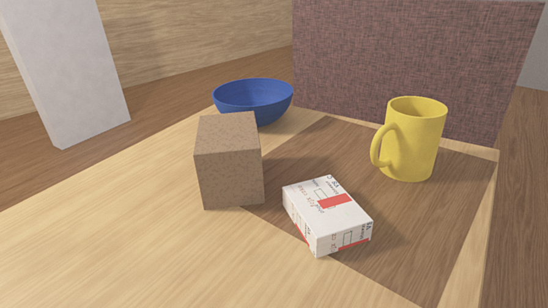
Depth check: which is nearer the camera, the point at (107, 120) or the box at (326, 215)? the box at (326, 215)
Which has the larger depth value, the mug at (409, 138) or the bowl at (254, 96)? the bowl
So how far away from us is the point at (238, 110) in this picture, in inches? roughly 21.6 inches
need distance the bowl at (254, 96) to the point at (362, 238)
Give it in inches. roughly 16.3 inches
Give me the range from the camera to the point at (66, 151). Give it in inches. roughly 78.0 inches
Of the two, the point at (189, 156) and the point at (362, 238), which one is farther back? the point at (189, 156)
